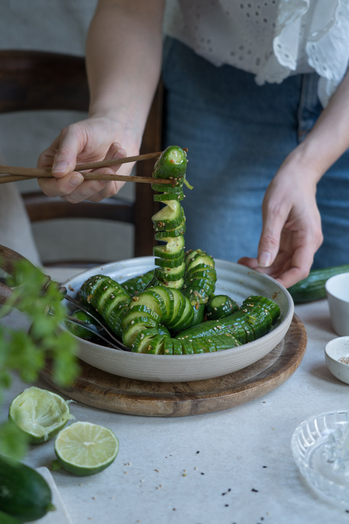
the shallow serving bowl seen at 188,363 estimated length = 21.2 cm
the round wooden platter tip-to-tip length = 24.5 cm
the round wooden platter distance to camera = 73.8 cm
the lime half seen at 39,413 physical width = 5.2 cm
